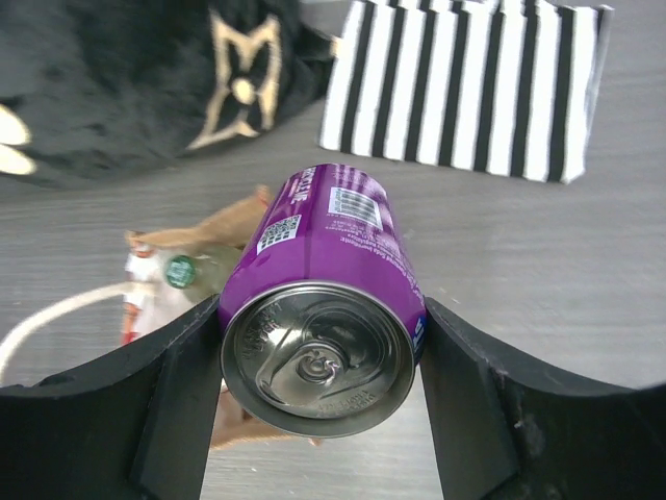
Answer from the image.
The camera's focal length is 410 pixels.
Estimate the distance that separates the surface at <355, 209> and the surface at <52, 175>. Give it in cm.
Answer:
41.0 cm
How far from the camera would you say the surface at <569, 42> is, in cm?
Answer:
43.9 cm
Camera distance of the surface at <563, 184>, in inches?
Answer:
17.1 in
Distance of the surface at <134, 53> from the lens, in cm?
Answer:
32.6 cm
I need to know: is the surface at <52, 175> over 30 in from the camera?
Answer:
No
